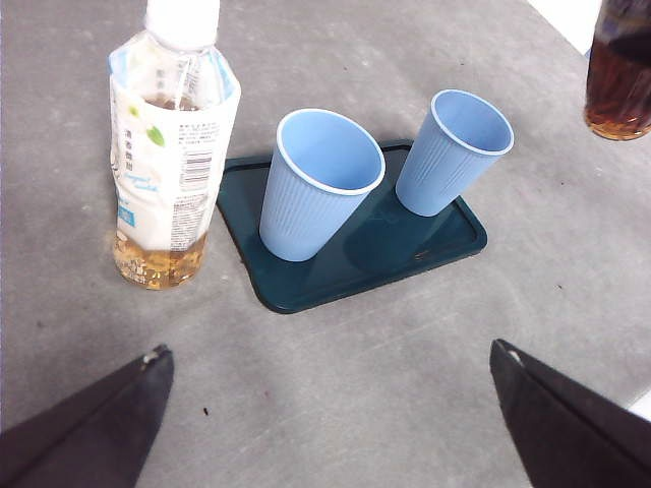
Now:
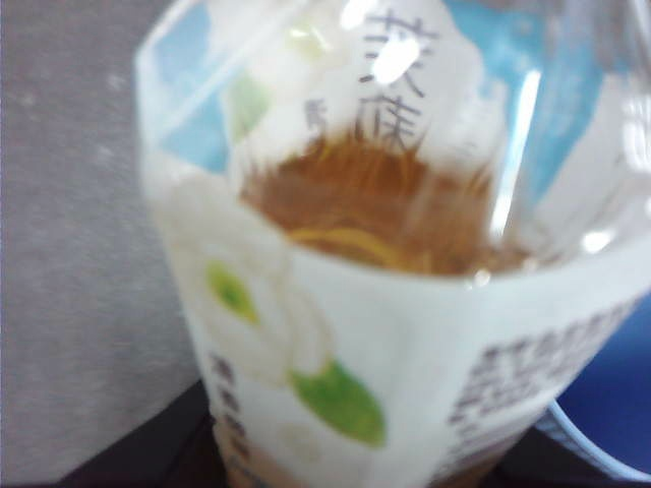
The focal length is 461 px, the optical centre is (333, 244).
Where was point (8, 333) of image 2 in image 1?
out of view
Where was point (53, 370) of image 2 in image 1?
out of view
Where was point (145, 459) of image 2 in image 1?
on the gripper
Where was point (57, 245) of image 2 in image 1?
out of view
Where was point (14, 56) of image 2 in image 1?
out of view
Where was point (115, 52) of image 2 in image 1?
out of view
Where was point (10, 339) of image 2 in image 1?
out of view
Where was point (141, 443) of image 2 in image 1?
on the gripper
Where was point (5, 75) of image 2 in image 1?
out of view
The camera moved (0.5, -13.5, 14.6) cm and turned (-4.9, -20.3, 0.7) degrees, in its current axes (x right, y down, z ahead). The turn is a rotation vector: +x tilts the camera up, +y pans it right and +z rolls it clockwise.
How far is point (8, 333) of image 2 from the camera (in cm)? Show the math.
Same point in image 1: out of view, so can't triangulate
Depth ≈ 26.6 cm
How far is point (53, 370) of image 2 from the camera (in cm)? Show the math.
Same point in image 1: out of view, so can't triangulate
Depth ≈ 25.7 cm
